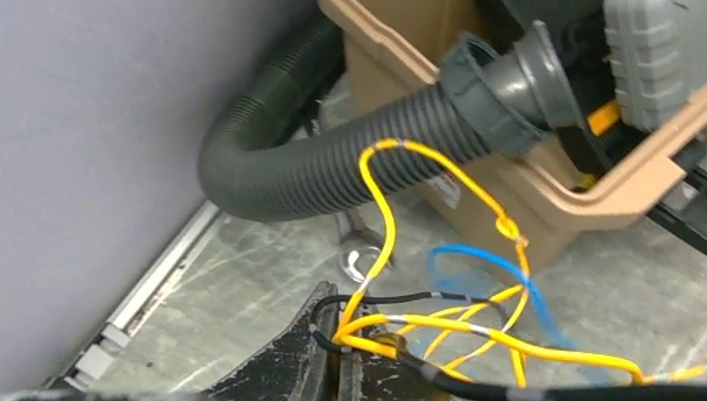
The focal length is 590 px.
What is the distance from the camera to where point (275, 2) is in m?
0.477

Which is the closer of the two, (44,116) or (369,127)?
(369,127)

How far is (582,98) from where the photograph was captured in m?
0.500

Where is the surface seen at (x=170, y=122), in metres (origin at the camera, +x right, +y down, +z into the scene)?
(-0.132, -0.056, 0.434)

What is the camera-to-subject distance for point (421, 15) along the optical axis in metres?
0.458

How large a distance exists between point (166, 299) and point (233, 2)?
0.749 ft

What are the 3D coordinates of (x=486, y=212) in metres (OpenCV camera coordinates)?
(0.092, 0.008, 0.402)

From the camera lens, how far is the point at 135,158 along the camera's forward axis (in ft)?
1.376

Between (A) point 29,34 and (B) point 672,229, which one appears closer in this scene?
(A) point 29,34

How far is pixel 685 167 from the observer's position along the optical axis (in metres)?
0.331

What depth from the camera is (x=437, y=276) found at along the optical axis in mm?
466

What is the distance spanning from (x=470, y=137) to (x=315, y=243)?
8.87 inches

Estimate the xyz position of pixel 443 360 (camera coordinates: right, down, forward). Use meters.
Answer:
(0.068, 0.120, 0.434)

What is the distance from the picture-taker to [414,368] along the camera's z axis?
0.090 meters

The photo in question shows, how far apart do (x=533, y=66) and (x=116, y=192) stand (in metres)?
0.296

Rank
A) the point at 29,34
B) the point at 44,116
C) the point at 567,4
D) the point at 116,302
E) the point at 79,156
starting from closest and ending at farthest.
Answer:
the point at 29,34 < the point at 44,116 < the point at 79,156 < the point at 116,302 < the point at 567,4

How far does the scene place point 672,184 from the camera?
30.5 cm

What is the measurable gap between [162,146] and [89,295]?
0.125m

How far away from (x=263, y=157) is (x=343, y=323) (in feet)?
0.831

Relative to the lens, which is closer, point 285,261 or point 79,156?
point 79,156

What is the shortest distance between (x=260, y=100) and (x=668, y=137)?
0.294 meters

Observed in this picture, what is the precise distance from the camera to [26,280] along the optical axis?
1.252 feet

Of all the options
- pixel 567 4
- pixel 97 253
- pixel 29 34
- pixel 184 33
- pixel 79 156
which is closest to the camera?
pixel 29 34
